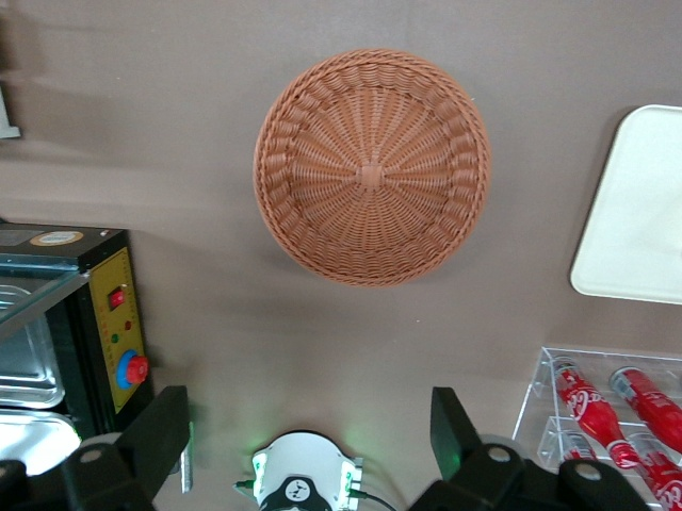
### Going 10 inches along the direction the fingers point: short of the basket at pixel (371, 165) still?
yes

### To center the basket at pixel (371, 165) on the gripper's axis, what sideways and vertical motion is required? Roughly is fine.
2 inches to the right and 4 inches up.

